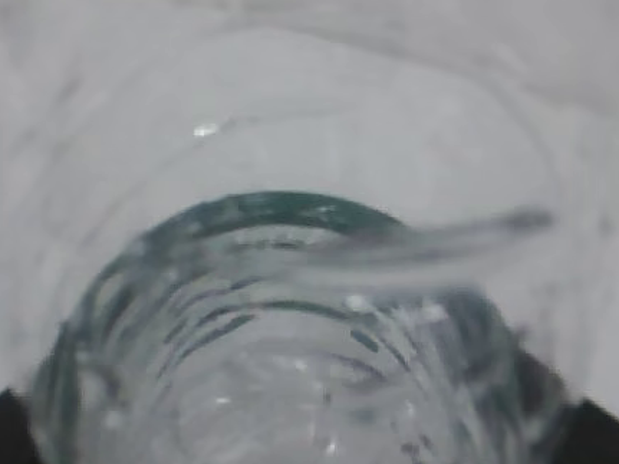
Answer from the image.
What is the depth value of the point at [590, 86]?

38.3 centimetres

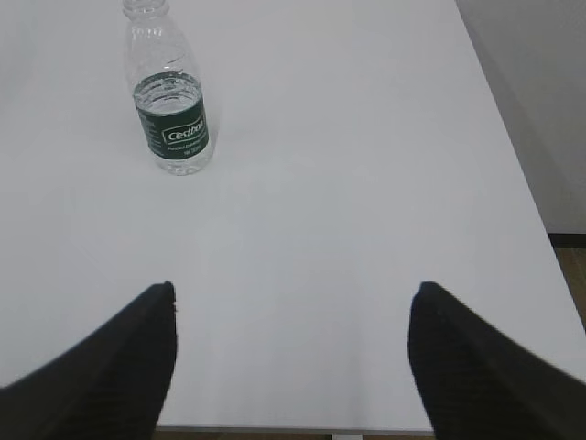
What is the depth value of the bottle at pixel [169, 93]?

37.0 centimetres

